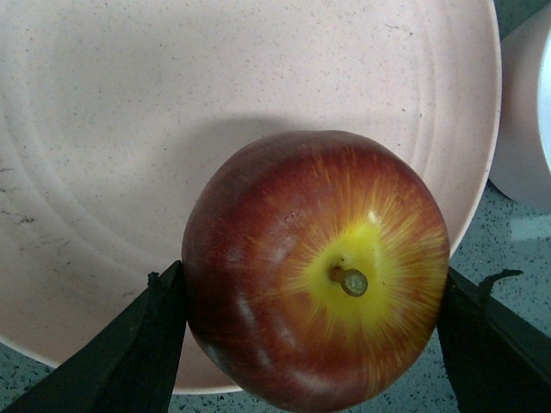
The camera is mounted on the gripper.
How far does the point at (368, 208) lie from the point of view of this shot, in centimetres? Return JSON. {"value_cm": 8.0}
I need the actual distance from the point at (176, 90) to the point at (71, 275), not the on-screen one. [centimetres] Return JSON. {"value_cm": 8.0}
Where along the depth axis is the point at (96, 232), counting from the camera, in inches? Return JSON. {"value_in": 5.1}
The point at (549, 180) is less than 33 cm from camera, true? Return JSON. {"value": true}
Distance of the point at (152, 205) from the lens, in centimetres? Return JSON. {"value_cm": 13.4}
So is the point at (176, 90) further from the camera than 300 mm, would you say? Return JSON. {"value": false}
